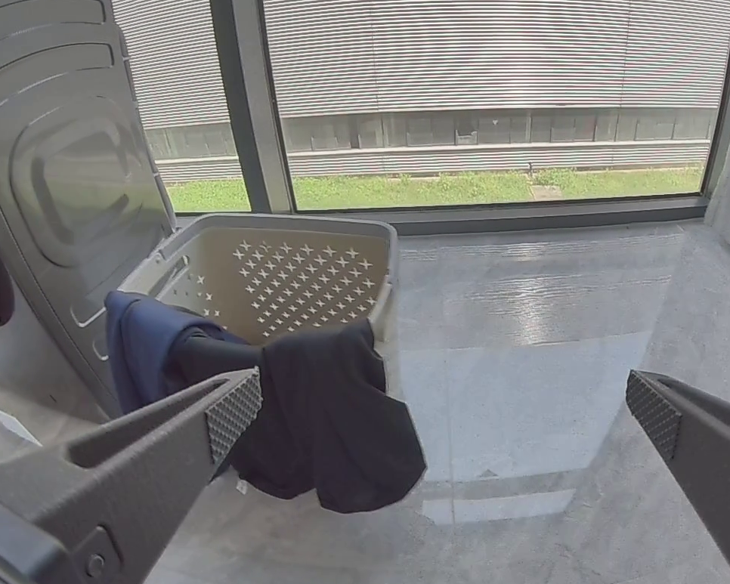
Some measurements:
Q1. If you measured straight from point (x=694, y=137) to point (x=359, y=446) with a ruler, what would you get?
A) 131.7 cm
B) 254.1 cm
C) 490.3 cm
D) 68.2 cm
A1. A

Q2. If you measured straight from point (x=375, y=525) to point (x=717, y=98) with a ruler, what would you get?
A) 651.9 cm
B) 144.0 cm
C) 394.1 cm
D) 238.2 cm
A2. B

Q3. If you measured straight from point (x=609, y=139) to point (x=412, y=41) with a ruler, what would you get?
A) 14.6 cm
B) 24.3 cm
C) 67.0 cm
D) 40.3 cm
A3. C

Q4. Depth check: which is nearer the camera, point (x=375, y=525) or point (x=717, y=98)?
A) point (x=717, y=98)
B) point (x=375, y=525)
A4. B

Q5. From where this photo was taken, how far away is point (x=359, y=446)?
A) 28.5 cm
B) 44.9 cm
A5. B

